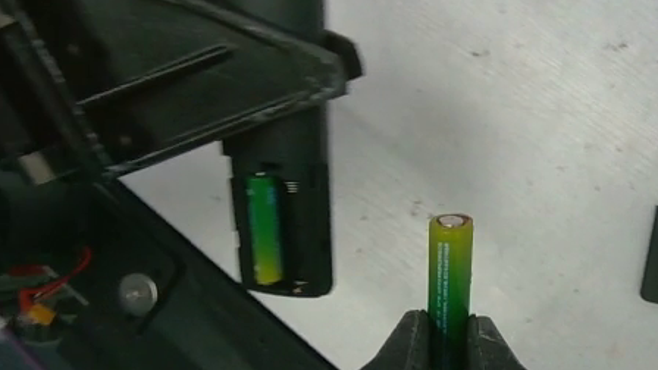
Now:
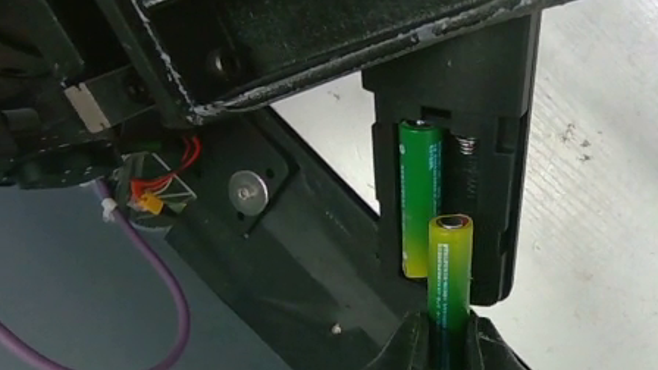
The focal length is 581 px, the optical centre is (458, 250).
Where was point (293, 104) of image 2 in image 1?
[178, 210]
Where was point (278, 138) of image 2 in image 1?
[165, 241]
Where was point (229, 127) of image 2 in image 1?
[119, 234]
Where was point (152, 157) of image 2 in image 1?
[43, 271]
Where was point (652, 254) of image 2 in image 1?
[501, 306]
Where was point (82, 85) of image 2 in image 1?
moved
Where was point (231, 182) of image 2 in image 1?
[121, 286]
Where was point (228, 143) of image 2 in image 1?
[118, 249]
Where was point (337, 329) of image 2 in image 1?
out of view
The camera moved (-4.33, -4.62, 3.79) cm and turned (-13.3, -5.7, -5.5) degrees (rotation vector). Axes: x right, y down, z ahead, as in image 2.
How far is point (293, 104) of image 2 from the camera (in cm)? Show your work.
Match in image 1: (178, 210)
Lens distortion: small
Without the rotation = (178, 210) rotated by (13.3, 5.7, 5.5) degrees = (246, 50)
Parallax in y = 50 - 104 = -54 px
Pixels from centre = 50 - 250 = -200 px
Depth = (focal length * move down - pixels from centre * move ahead) / parallax = (581 * (-4.62) - (-200) * 3.79) / (-54) = (-2684.22 - (-758)) / (-54) = -1926.22 / (-54) = 35.7 cm
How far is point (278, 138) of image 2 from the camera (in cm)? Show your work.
Match in image 1: (165, 241)
Lens distortion: small
Without the rotation = (165, 241) rotated by (13.3, 5.7, 5.5) degrees = (234, 81)
Parallax in y = 81 - 138 = -57 px
Pixels from centre = 81 - 250 = -169 px
Depth = (focal length * move down - pixels from centre * move ahead) / parallax = (581 * (-4.62) - (-169) * 3.79) / (-57) = (-2684.22 - (-640.51)) / (-57) = -2043.71 / (-57) = 35.9 cm
